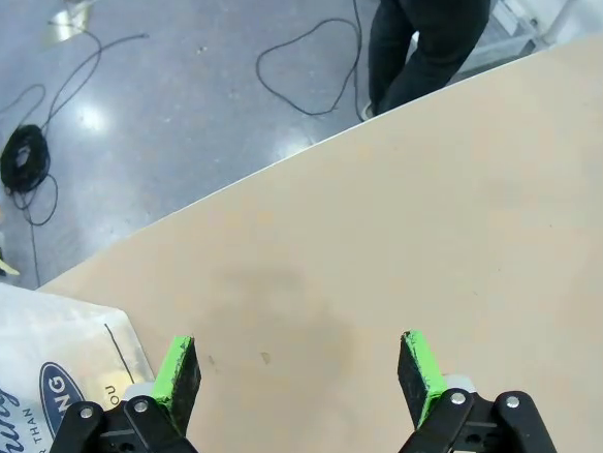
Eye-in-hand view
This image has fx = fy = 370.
1. From the camera, how far is the spot at pixel (488, 440) in cm?
Maybe 9 centimeters.
2. Quick sanity check: the spot at pixel (314, 202) more than 80 centimeters out from the camera? (Y/N)
N
3. quick check: the spot at pixel (155, 325) or the spot at pixel (179, 27) closer to cam?
The spot at pixel (155, 325) is nearer.
4. Does the spot at pixel (265, 49) lie beyond 68 centimeters of the camera? (Y/N)
Y
